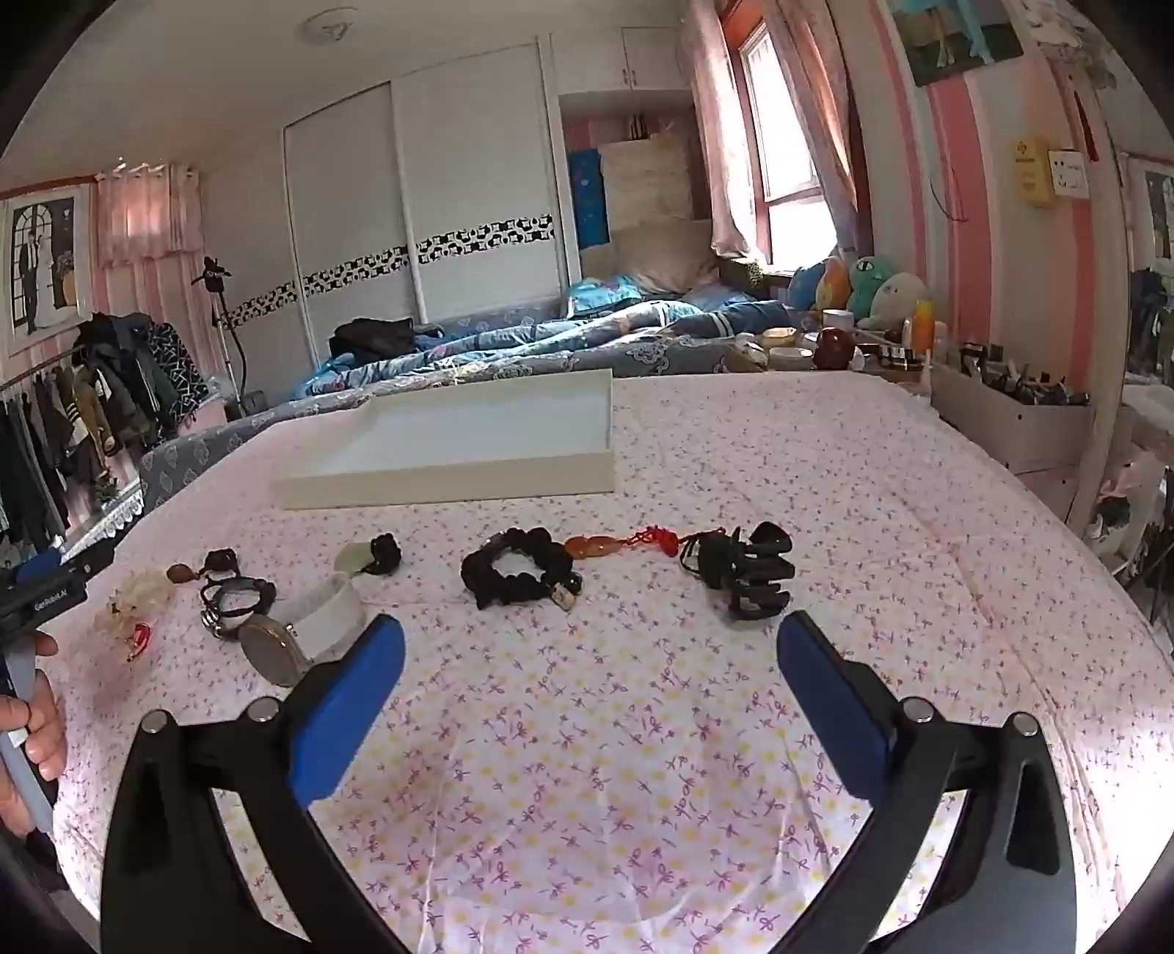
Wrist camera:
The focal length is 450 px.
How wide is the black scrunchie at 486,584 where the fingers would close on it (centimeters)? 6.4 centimeters
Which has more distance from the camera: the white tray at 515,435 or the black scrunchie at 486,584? the white tray
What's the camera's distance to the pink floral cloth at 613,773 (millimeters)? 149 millimeters
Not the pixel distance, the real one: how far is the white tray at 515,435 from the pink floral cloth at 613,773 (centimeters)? 36.6 centimeters
